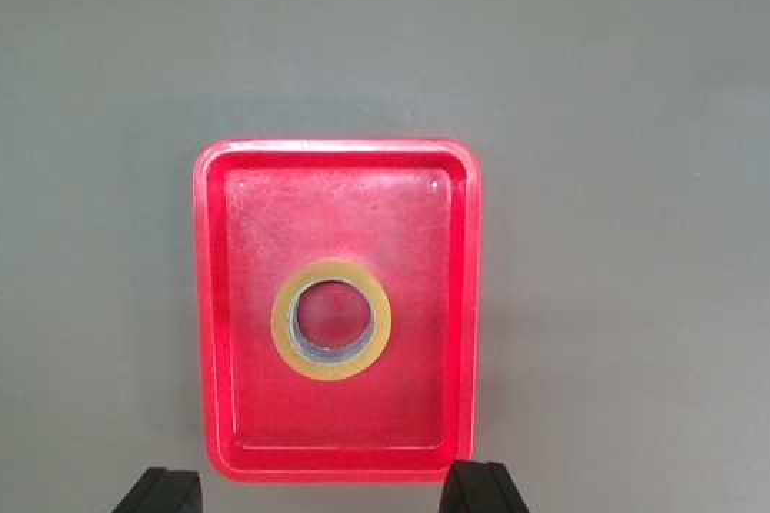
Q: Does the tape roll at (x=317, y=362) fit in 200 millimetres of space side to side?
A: yes
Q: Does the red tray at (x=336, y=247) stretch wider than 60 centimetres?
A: no
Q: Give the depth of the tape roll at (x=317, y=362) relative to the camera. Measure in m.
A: Maybe 0.515 metres.
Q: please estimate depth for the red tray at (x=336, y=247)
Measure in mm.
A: Roughly 544 millimetres from the viewpoint.
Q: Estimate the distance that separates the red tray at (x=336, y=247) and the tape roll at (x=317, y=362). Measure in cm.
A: ~11.4 centimetres
